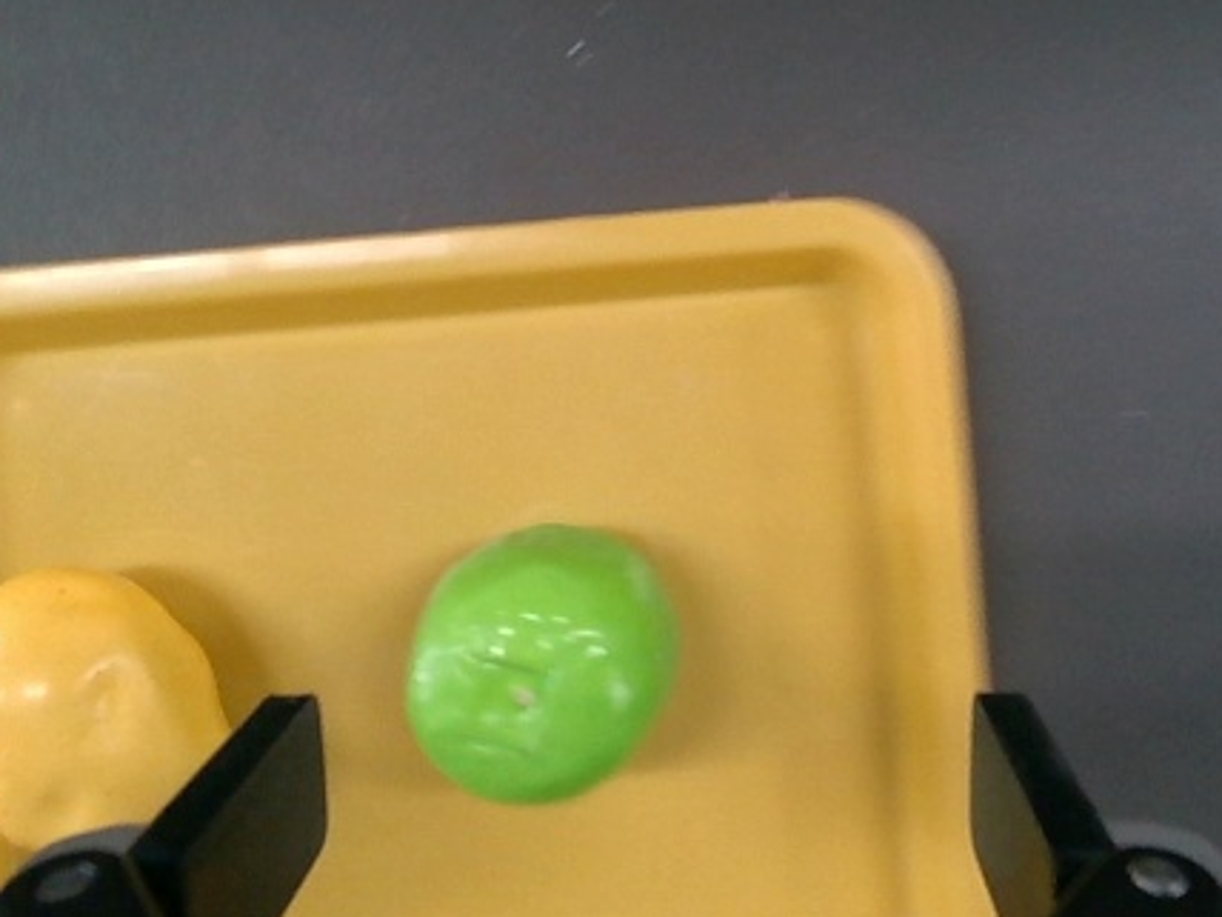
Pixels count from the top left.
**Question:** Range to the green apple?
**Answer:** 281 mm

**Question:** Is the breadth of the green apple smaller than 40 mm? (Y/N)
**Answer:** N

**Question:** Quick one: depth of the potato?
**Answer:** 295 mm

